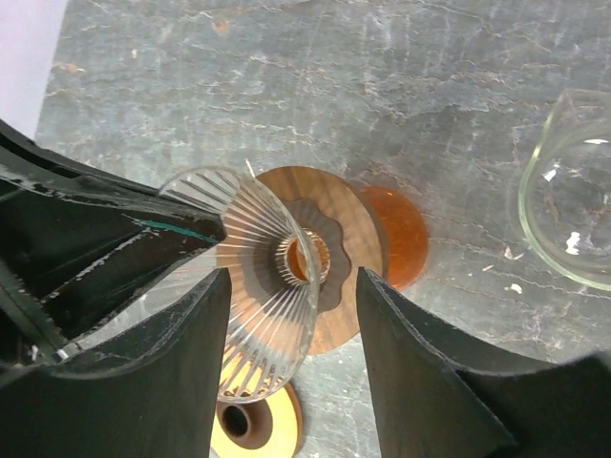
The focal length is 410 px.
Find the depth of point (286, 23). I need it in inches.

14.5

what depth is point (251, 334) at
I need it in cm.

22.2

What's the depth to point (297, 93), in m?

0.368

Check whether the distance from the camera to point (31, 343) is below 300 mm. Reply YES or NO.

YES

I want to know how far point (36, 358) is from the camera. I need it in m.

0.148

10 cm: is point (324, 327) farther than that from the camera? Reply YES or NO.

YES

